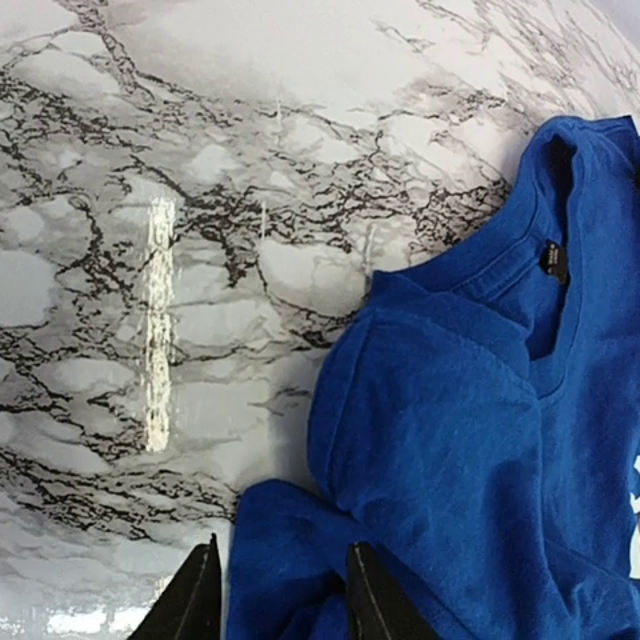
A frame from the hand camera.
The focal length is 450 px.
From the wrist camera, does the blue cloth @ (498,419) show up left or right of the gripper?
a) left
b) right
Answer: b
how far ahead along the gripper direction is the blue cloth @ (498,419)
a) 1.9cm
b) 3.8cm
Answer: b
